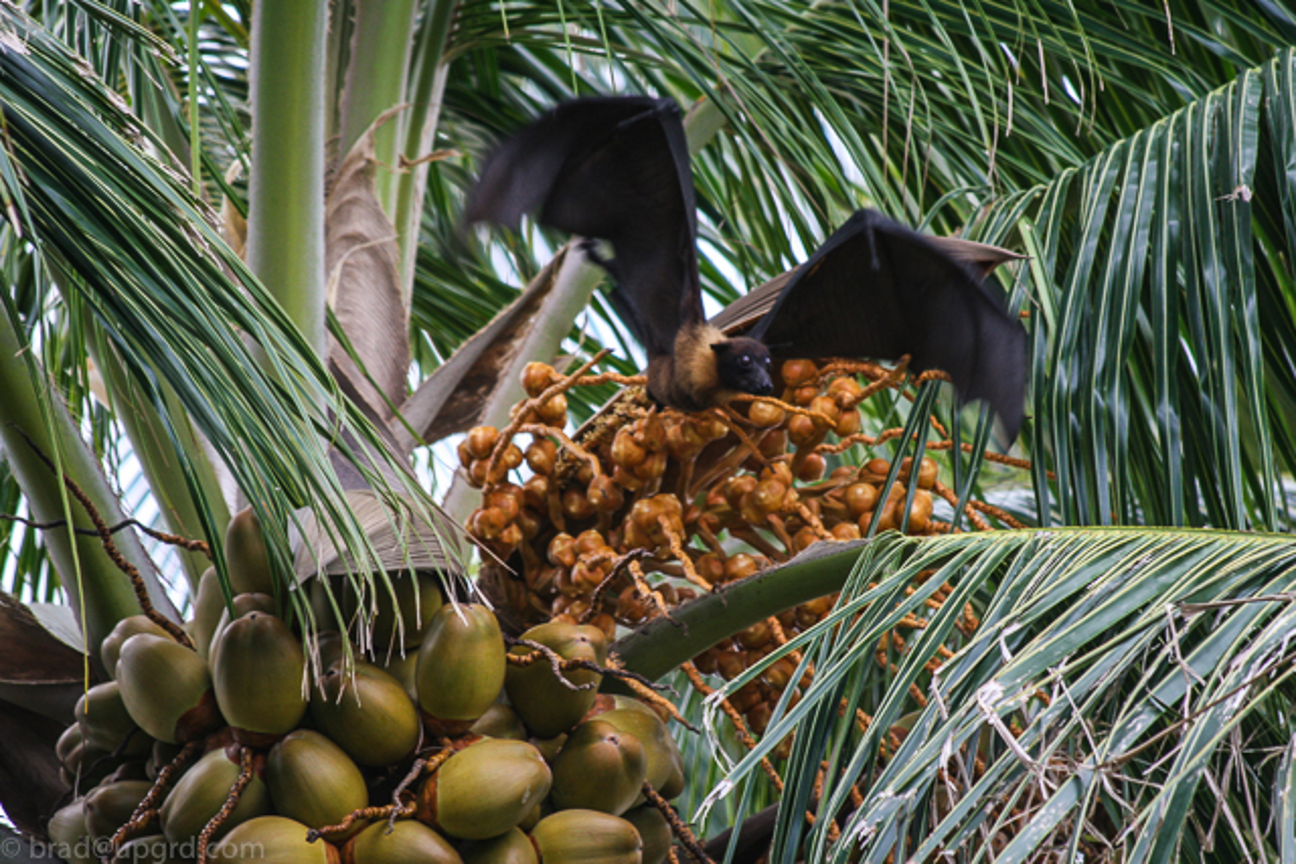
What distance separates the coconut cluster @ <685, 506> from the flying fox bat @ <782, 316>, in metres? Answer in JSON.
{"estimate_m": 0.312}
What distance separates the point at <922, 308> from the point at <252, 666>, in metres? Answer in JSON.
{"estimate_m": 1.046}
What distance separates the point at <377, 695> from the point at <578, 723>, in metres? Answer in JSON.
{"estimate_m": 0.272}
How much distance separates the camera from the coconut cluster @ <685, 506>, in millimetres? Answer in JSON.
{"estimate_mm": 2675}
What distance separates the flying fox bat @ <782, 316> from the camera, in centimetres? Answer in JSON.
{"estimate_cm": 269.2}
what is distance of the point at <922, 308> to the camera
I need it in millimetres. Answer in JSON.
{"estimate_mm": 2595}
